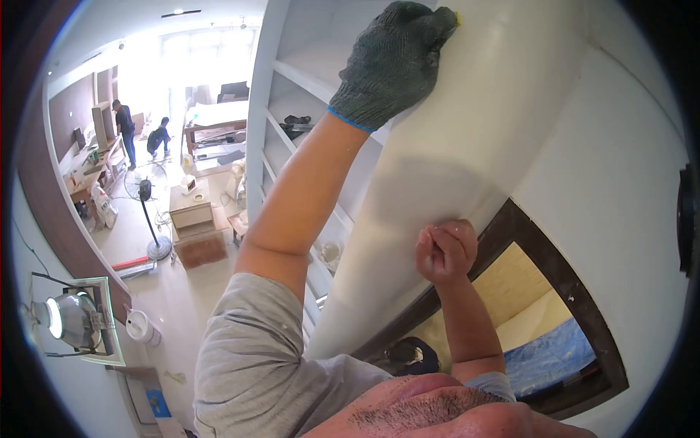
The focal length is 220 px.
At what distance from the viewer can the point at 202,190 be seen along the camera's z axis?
1.664 m

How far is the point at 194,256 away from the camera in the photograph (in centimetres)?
188.8

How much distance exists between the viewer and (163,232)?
1.925 metres

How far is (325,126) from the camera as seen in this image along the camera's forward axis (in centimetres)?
22.9

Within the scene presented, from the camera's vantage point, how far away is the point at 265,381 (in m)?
0.148

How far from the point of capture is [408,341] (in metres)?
1.664

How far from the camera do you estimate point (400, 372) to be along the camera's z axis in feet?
5.182

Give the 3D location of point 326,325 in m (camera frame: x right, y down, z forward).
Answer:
(-0.088, 0.329, 0.647)

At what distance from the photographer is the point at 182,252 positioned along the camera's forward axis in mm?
1777

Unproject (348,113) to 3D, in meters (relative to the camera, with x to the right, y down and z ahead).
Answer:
(-0.006, -0.108, 0.207)

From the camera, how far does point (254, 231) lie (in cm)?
26.5

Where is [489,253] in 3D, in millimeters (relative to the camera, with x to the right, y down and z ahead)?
(384, 94, 552)
